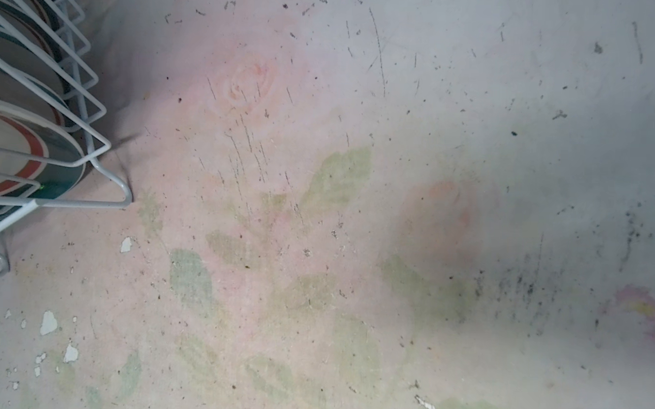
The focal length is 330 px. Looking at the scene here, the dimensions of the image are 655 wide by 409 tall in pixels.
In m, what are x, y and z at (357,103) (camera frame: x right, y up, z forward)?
(0.018, 0.053, 0.197)

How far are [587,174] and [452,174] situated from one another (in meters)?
0.059

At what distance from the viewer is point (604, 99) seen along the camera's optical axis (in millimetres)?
151

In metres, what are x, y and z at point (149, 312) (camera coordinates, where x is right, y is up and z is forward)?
(-0.125, -0.073, 0.230)

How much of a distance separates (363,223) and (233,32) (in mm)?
156

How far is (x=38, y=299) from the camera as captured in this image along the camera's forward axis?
0.275 m

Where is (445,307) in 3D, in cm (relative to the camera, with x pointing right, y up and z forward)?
(6.0, -5.0, 15.9)

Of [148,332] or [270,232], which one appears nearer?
[270,232]

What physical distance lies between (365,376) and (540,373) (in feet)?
0.276

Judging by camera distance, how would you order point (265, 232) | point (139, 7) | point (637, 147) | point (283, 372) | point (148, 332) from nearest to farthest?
1. point (637, 147)
2. point (283, 372)
3. point (265, 232)
4. point (148, 332)
5. point (139, 7)

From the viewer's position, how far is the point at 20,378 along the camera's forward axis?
270 mm

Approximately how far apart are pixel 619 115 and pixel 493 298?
9.6 cm

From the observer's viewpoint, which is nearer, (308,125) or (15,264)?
(308,125)

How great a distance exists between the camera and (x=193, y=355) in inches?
8.29

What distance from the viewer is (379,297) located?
0.565ft

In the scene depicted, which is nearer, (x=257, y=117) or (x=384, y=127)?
(x=384, y=127)

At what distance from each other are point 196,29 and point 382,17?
13.6cm

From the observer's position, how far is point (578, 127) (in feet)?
0.501

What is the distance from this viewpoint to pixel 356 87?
0.199 meters

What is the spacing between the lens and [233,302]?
206 millimetres

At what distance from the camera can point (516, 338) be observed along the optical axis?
0.476 ft

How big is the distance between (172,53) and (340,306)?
21.2 centimetres

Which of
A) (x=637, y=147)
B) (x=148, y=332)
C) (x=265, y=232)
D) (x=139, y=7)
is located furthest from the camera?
(x=139, y=7)
